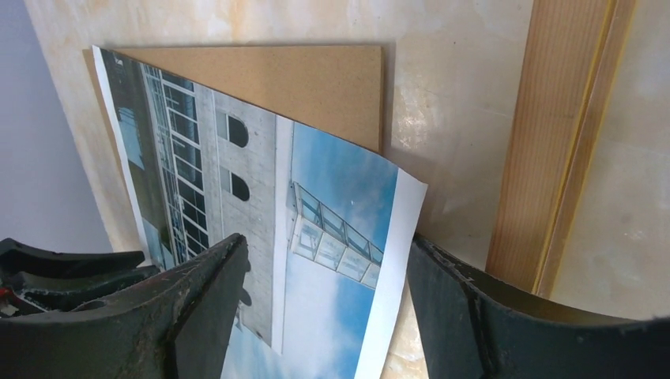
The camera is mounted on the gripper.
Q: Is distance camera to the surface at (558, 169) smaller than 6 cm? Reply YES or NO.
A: NO
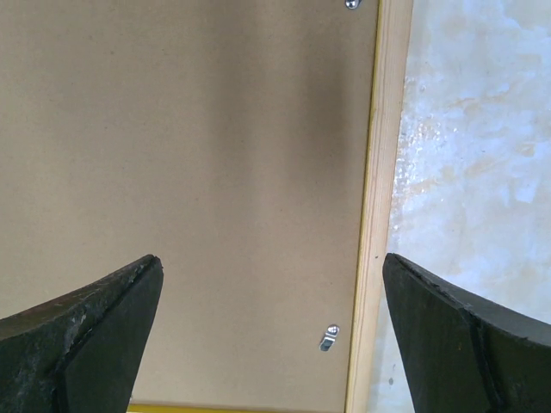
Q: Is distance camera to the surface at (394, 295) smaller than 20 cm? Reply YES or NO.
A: YES
